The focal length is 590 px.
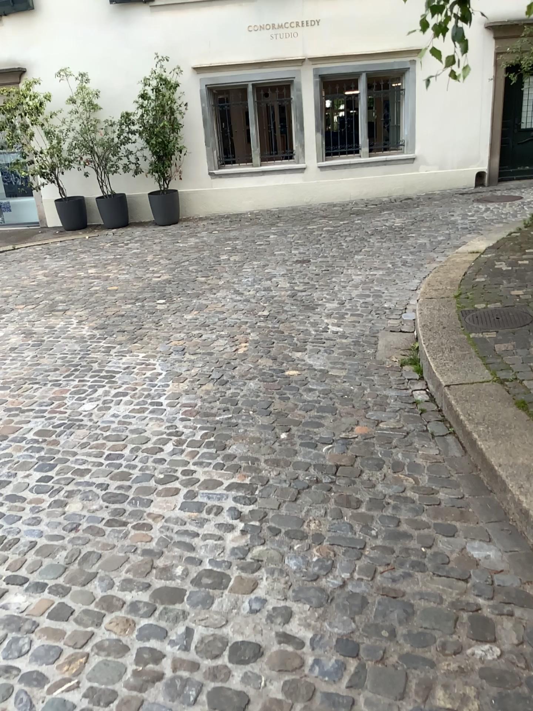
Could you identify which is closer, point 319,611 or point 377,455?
point 319,611

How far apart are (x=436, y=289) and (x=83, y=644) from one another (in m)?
3.91

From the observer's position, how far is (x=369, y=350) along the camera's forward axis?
14.1ft

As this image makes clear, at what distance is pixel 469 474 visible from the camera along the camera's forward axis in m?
2.64

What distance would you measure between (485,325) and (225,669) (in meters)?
3.03

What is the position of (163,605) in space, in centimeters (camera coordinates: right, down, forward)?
(-35, 89, 205)

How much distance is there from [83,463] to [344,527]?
4.75 feet

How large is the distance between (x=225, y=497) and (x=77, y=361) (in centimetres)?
231

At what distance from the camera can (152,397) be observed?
12.3ft

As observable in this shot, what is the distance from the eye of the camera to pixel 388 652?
5.81 feet

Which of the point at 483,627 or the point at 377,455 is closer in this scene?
the point at 483,627

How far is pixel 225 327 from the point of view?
16.2 feet

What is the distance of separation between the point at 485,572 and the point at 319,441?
3.77 ft

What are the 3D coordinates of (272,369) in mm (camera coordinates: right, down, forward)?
(46, 148, 4023)

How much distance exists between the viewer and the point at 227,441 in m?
3.12

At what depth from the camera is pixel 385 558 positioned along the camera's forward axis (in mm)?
2160

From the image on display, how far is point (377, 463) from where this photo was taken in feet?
9.20

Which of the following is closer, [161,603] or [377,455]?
[161,603]

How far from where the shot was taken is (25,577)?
2.25 metres

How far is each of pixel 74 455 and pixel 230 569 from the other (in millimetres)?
1338

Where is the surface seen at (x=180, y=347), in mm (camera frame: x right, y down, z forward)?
(-658, -4, 4578)

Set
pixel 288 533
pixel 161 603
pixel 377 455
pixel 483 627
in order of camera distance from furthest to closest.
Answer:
pixel 377 455, pixel 288 533, pixel 161 603, pixel 483 627

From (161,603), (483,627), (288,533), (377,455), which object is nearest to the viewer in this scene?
(483,627)
